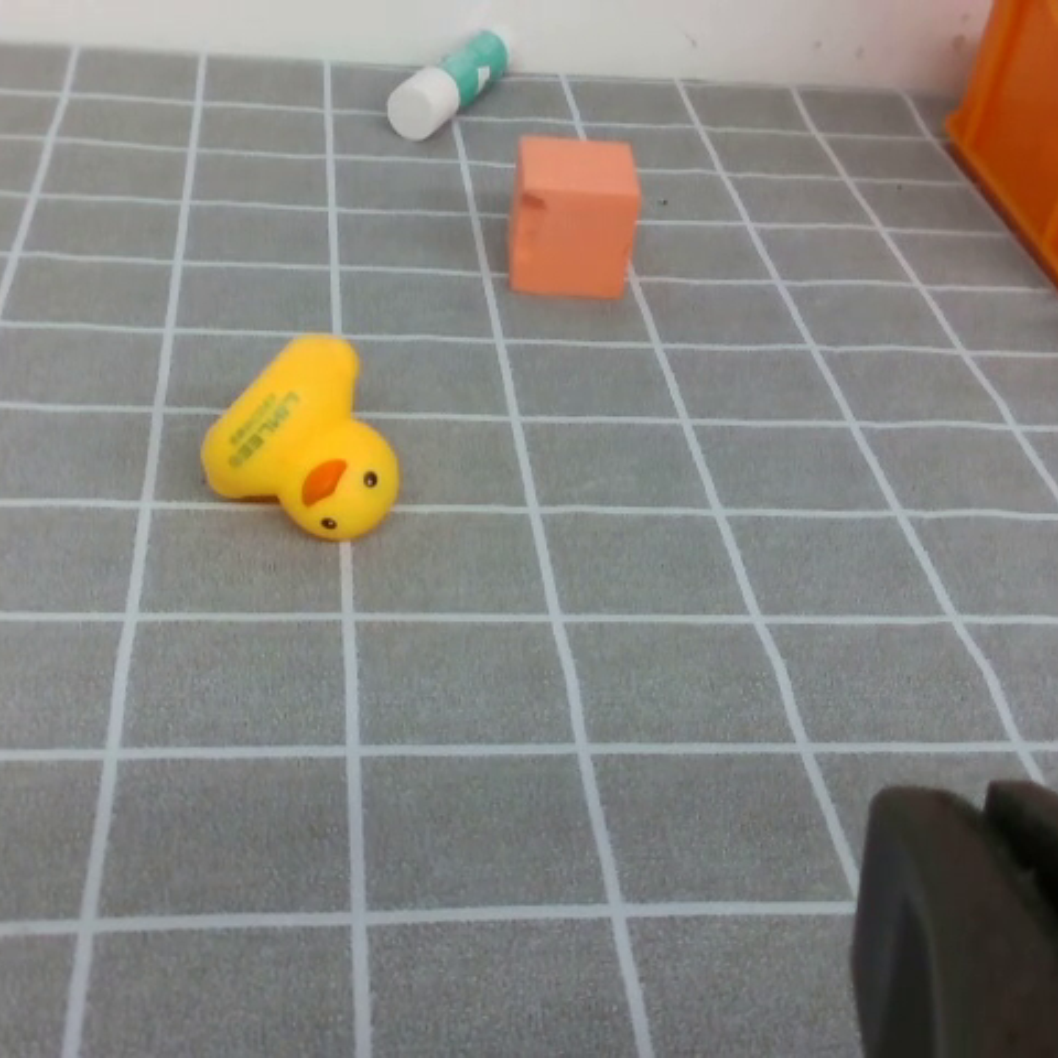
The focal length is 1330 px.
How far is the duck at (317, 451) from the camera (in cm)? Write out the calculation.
True size: about 4.4 cm
Edges: (247, 386), (384, 514)
Apparent size = sqrt((384 - 247)^2 + (514 - 386)^2) = 187 px
Distance = focal length * true size / apparent size = 1330 * 4.4 / 187 = 31.3 cm
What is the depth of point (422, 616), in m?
0.313
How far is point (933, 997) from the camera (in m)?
0.081
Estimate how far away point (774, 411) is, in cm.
39.1
